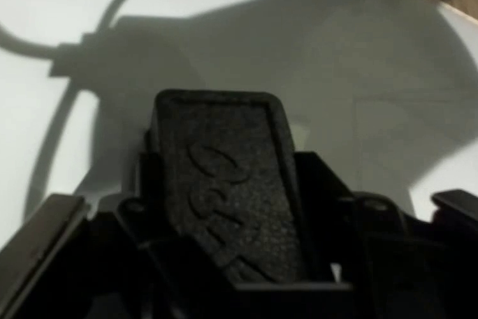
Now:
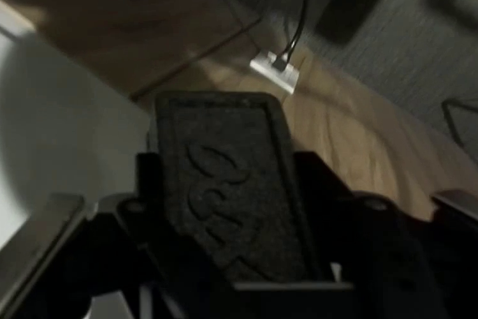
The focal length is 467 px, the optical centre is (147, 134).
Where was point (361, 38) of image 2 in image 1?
out of view
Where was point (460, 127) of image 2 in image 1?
out of view
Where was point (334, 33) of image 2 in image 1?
out of view
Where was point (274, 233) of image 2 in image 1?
moved
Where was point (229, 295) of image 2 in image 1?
on the gripper
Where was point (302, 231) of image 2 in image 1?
on the gripper
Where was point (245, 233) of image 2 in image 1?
moved
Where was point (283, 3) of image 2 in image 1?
out of view
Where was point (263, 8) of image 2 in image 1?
out of view
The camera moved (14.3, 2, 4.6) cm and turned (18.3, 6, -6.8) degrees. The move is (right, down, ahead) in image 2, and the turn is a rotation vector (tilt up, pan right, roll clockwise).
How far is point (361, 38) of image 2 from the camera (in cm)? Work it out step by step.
Match in image 1: out of view, so can't triangulate
Estimated depth ~ 115.3 cm
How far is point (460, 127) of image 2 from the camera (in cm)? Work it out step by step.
Match in image 1: out of view, so can't triangulate
Estimated depth ~ 113.4 cm
